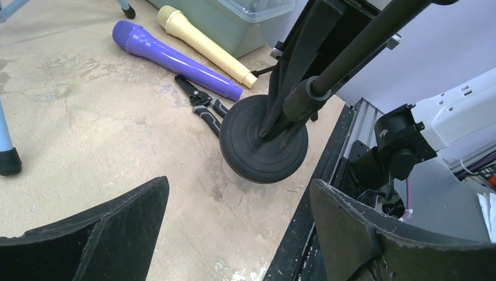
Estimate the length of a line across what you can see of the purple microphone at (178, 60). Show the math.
Real size: about 23.1 cm
Edges: (113, 28), (241, 92)
Size in pixels = sqrt((241 - 113)^2 + (92 - 28)^2) = 143 px
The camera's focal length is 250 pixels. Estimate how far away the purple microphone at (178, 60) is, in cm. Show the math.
Depth = focal length * real size / size in pixels = 250 * 23.1 / 143 = 40.4 cm
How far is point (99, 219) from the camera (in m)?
0.084
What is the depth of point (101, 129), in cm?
32.9
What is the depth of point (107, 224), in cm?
8.4
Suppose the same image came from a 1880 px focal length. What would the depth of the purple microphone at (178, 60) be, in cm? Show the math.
Depth = focal length * real size / size in pixels = 1880 * 23.1 / 143 = 303.7 cm
